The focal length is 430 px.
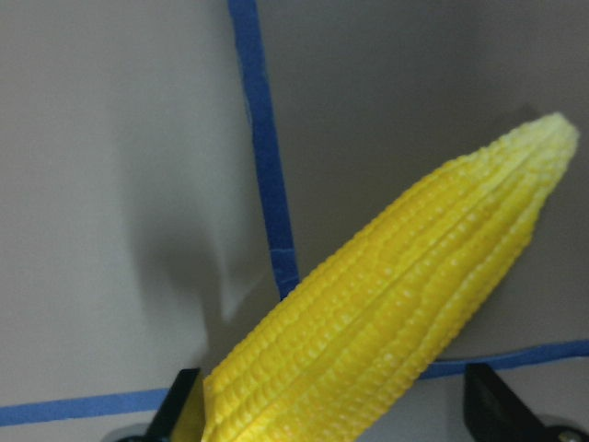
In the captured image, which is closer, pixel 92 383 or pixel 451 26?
pixel 451 26

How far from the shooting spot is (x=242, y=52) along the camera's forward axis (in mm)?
158

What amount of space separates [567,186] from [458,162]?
57mm

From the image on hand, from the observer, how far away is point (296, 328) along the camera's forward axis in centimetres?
14.3

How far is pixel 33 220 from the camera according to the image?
0.172m

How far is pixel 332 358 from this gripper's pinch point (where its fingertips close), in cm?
2.8

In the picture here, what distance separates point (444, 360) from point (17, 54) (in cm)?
20.8

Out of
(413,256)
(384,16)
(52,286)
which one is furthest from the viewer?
(52,286)

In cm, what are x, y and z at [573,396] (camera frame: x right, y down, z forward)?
(12.0, 7.6, 18.5)

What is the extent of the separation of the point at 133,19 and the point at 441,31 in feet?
0.369

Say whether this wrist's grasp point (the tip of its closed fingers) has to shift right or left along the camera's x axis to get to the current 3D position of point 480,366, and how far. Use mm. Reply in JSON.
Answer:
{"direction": "right", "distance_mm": 48}

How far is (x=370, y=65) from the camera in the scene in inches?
6.23

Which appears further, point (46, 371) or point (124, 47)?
point (46, 371)

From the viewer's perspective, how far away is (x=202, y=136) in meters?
0.164

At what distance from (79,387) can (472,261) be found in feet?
0.561

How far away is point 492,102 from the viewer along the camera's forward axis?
0.160 m

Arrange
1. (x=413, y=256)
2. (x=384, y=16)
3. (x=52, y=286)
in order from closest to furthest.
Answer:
1. (x=413, y=256)
2. (x=384, y=16)
3. (x=52, y=286)

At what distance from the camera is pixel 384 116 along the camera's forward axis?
16.2 cm

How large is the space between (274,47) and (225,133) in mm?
37

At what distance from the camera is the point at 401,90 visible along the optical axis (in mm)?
160

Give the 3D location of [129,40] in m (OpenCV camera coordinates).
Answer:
(-0.062, -0.067, 0.157)

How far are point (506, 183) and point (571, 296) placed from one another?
0.250 ft

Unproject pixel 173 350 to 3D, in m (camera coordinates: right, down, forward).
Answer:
(-0.053, 0.055, 0.183)

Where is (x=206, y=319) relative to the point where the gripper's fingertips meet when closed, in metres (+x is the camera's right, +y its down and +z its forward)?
(-0.051, -0.017, 0.020)

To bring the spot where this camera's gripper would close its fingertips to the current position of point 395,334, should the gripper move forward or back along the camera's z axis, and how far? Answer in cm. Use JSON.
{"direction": "back", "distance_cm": 2.5}

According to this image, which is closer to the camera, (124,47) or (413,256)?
(413,256)

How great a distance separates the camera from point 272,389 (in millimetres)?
139
